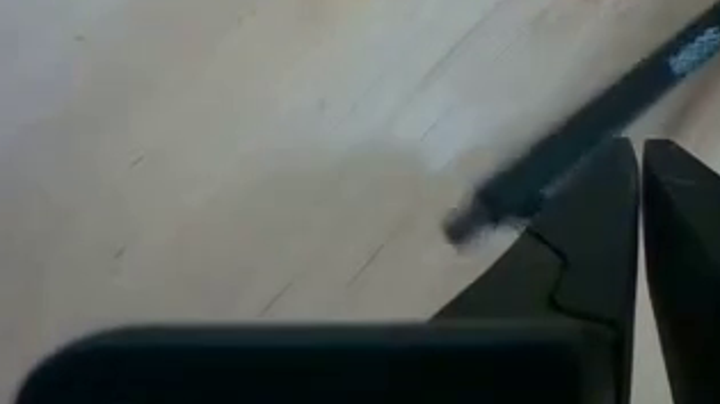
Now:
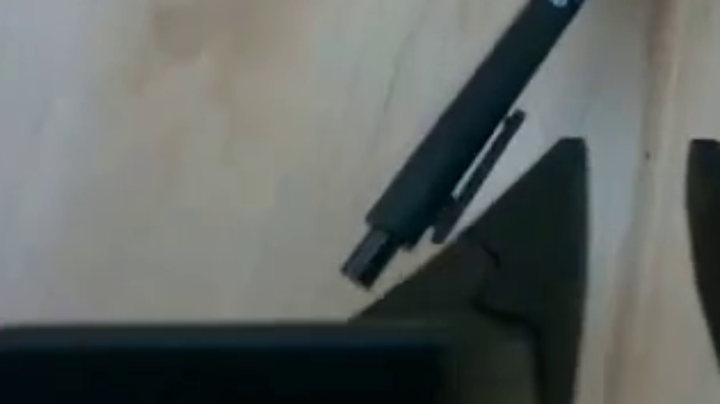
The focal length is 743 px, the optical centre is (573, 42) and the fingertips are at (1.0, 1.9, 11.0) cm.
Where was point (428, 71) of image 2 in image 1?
[487, 56]
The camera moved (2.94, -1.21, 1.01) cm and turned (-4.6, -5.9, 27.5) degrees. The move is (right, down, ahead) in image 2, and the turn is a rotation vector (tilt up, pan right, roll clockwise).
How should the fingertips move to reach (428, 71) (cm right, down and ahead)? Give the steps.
Match in image 1: (487, 56)
Lens distortion: small
Corrected for the turn = (487, 56) rotated by (4.6, 5.9, -27.5) degrees = (563, 19)
Parallax in x = 563 - 428 = 135 px
Pixels from centre = 563 - 573 = -10 px
Depth = (focal length * move right - pixels from centre * move ahead) / parallax = (743 * 2.94 - (-10) * 1.01) / 135 = (2184.42 - (-10.1)) / 135 = 2194.52 / 135 = 16.3 cm
Right of the camera = (x - centre x) * depth / focal length = (428 - 573) * 16.3 / 743 = -3.2 cm
Down from the camera = (y - centre y) * depth / focal length = (71 - 42) * 16.3 / 743 = 0.6 cm
From the fingertips = (right, down, depth) - fingertips = (-3.2, 0.6, 16.3) - (1.0, 1.9, 11.0) = (-4.2, -1.3, 5.3) cm
If I closed now, would that point be between the fingertips? no
